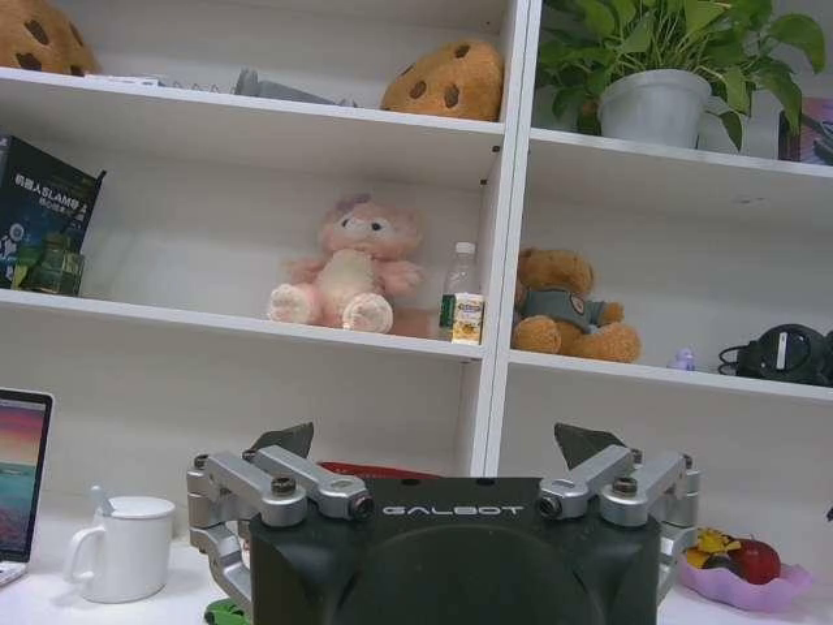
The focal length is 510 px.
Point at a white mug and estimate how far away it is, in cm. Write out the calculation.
Location: (128, 541)
Edge pixels: (71, 544), (168, 554)
Size in pixels = √((168 - 71)² + (554 - 544)²) = 98 px
Real size ≈ 10.5 cm
Depth = focal length × real size / size in pixels = 510 × 10.5 / 98 = 54.6 cm
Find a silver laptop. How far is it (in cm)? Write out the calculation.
Location: (24, 410)
Edge pixels: (26, 392), (26, 564)
Size in pixels = 564 - 392 = 172 px
Real size ≈ 20.2 cm
Depth = focal length × real size / size in pixels = 510 × 20.2 / 172 = 59.9 cm
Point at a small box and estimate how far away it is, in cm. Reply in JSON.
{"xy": [47, 195], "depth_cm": 89.2}
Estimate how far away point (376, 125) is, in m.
0.786
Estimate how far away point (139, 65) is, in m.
1.019
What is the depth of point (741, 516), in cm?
94.2
